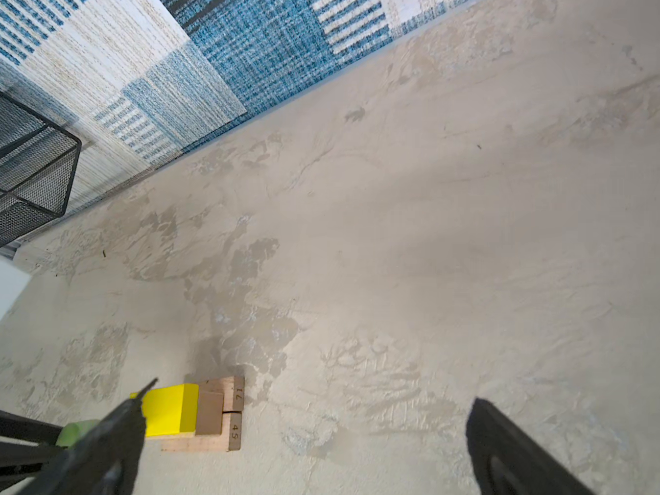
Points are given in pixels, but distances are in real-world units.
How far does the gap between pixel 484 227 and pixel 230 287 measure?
0.777 ft

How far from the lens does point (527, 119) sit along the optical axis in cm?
26.7

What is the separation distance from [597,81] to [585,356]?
189 millimetres

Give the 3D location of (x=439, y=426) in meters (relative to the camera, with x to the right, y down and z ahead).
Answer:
(0.068, 0.104, 0.217)

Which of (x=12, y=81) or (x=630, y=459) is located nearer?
(x=630, y=459)

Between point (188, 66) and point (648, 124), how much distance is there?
446 millimetres

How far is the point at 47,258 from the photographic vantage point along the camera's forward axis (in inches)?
21.58

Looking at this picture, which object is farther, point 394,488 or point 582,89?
point 582,89

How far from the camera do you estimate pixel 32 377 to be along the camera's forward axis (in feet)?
1.415

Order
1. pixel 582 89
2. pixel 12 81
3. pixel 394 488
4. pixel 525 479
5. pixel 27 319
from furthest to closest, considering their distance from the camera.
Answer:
pixel 27 319, pixel 12 81, pixel 582 89, pixel 394 488, pixel 525 479

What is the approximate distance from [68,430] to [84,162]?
45.6 centimetres

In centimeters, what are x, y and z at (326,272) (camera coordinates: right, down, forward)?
(-0.5, 2.0, 29.3)

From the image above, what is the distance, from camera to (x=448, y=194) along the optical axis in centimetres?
27.2

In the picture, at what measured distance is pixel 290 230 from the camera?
0.330 m

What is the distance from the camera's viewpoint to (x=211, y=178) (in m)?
0.420

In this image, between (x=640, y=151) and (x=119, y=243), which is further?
(x=119, y=243)

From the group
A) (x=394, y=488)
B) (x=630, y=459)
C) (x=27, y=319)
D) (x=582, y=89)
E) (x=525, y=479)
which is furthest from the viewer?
(x=27, y=319)

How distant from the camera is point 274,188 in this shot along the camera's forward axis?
0.362 meters

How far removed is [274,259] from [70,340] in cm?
32.8

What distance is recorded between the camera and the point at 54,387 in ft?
1.322

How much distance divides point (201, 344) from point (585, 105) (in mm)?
372

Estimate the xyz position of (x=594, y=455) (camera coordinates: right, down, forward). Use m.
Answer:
(0.135, 0.100, 0.185)

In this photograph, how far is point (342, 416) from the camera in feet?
0.798
